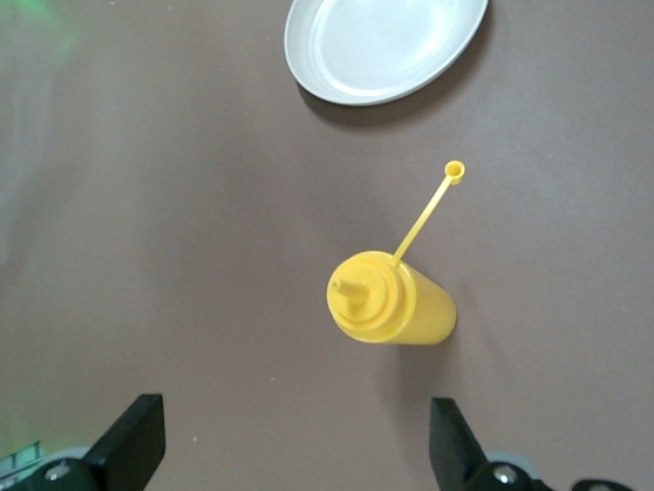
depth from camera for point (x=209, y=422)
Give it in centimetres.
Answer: About 41.5 centimetres
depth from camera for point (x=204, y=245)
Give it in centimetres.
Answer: About 46.8 centimetres
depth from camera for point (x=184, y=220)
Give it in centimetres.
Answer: About 48.7 centimetres
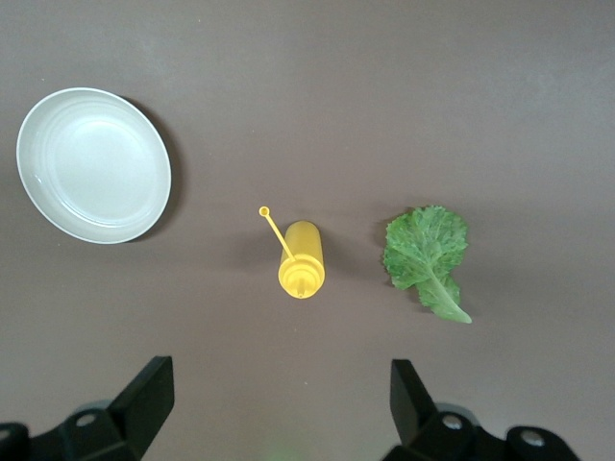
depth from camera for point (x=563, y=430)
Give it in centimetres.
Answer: About 59.6 centimetres
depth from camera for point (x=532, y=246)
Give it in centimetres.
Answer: About 51.0 centimetres
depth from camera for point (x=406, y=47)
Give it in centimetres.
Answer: About 44.4 centimetres
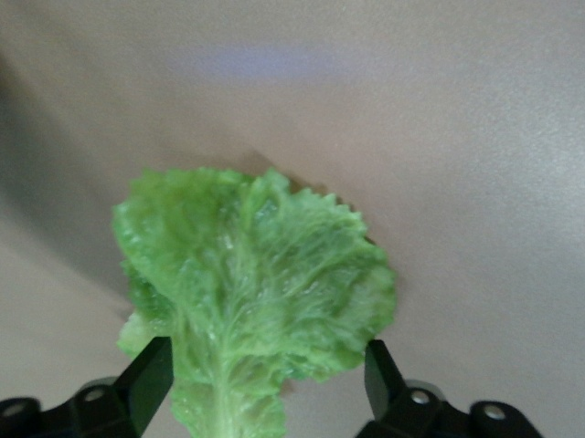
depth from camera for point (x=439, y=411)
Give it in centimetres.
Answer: About 10.0 centimetres
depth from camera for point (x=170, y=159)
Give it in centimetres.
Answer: About 13.9 centimetres
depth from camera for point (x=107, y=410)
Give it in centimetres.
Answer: About 10.1 centimetres
